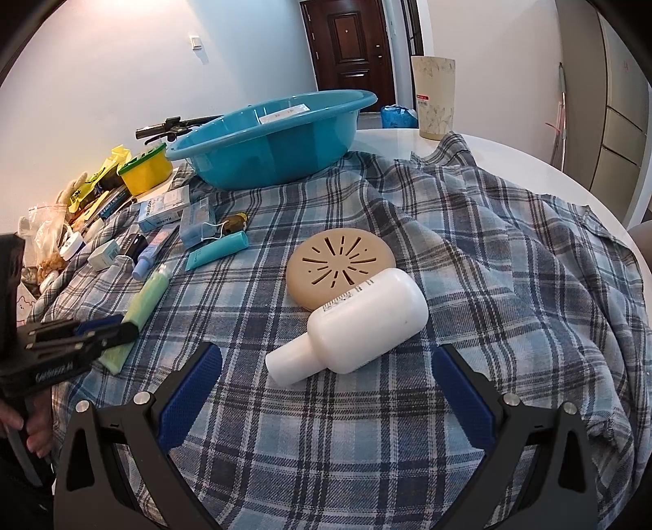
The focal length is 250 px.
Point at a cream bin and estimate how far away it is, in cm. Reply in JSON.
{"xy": [434, 95], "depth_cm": 32.8}
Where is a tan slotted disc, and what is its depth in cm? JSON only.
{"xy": [338, 269], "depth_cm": 17.5}
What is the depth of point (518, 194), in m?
0.199
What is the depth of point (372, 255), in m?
0.177
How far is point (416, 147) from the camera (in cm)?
37.3
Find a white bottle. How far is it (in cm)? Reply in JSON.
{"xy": [367, 322], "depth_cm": 11.7}
